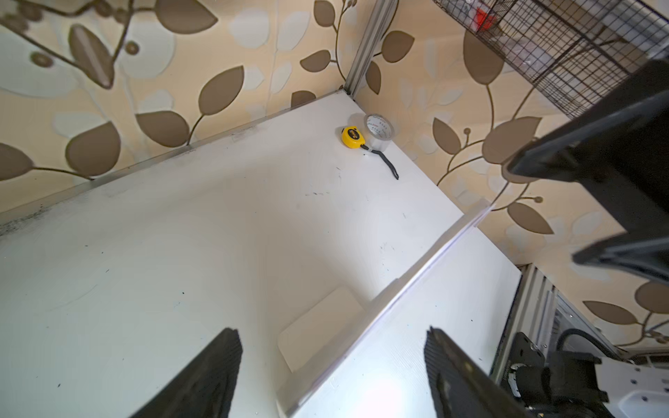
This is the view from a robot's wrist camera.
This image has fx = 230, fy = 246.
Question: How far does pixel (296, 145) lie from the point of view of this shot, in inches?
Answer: 22.6 in

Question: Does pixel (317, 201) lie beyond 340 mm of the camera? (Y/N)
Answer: Y

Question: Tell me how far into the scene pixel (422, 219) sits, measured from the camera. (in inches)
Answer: 23.3 in

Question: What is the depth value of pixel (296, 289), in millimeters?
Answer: 414 mm

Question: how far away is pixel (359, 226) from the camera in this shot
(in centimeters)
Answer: 52.1 cm

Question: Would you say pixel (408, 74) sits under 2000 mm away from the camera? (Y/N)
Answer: Y

